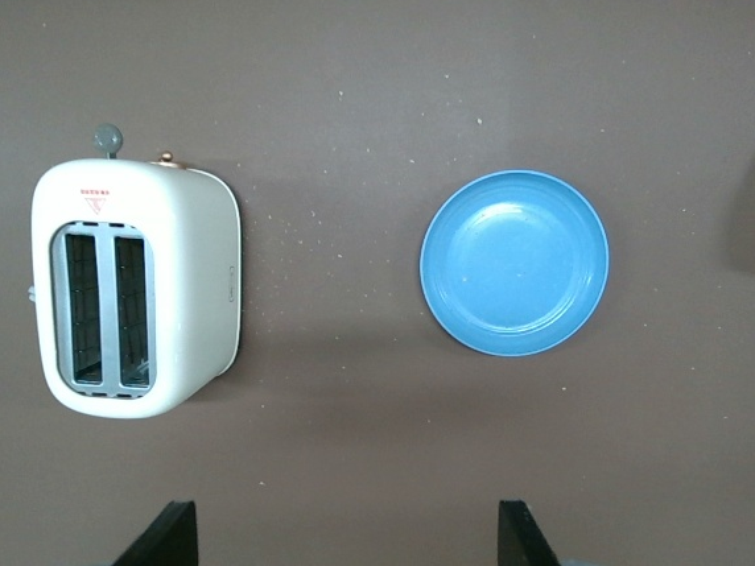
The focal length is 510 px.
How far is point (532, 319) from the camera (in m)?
0.566
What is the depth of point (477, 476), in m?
0.616
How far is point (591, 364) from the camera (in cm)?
58.4
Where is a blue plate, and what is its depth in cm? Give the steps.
Location: (516, 247)
Edges: (420, 263), (607, 263)
Size in pixels = 607 - 420 = 187 px
Physical size ≈ 19.8 cm
Distance from the camera = focal length · physical size / size in pixels = 510 · 19.8 / 187 = 54.0 cm
